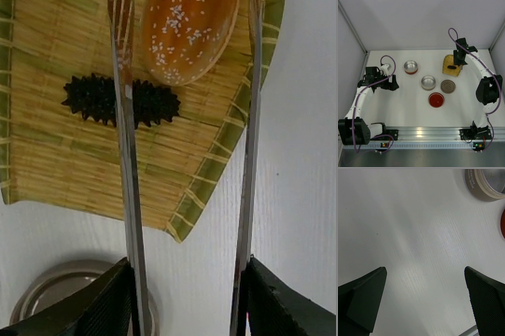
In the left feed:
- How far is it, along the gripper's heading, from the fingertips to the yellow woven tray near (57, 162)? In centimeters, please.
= 10.2
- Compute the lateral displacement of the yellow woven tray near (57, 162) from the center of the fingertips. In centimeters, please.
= left 8.9
